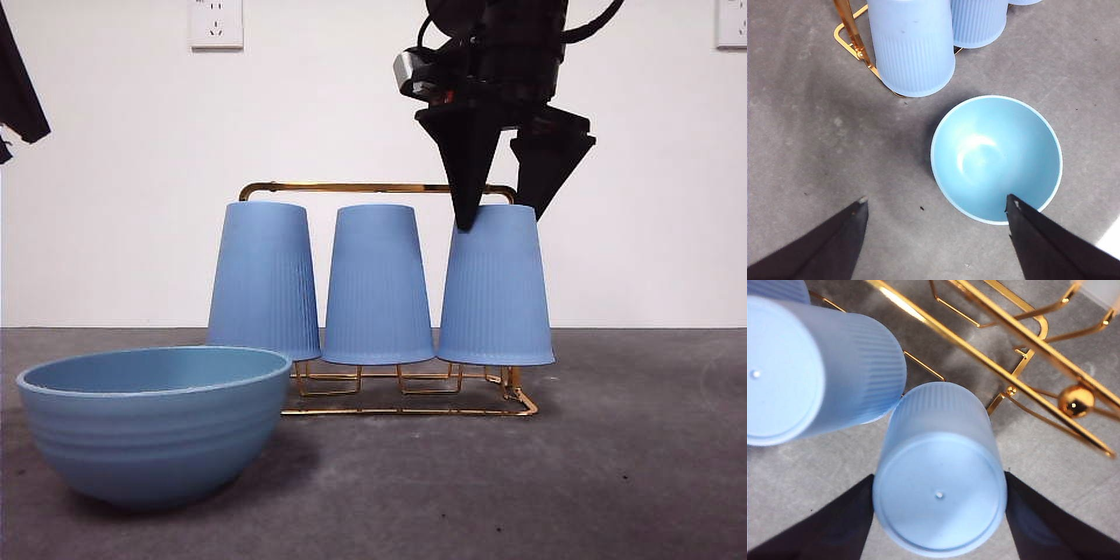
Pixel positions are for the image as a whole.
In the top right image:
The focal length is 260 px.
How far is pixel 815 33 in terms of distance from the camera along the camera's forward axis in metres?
0.346

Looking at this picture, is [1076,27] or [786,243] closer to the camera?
[786,243]

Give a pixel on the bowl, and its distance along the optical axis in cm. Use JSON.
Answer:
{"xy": [998, 158], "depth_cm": 30.1}

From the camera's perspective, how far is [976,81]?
332 millimetres

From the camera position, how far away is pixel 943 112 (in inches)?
12.61

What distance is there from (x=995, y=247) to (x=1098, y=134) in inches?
7.10

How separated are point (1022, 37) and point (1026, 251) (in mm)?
317

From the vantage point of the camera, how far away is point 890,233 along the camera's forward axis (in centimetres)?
28.2

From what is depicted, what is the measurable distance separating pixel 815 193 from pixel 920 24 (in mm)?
209

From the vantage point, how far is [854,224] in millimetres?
105

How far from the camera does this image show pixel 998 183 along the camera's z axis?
0.291 metres

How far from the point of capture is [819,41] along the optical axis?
343mm

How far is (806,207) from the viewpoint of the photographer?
0.286 m

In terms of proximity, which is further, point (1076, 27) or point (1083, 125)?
point (1076, 27)

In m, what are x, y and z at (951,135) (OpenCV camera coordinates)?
(0.015, -0.005, 0.283)

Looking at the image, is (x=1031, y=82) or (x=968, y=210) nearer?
(x=968, y=210)

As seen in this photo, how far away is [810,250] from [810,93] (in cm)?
28.5

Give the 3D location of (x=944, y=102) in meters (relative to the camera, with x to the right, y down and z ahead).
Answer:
(0.008, -0.046, 0.324)
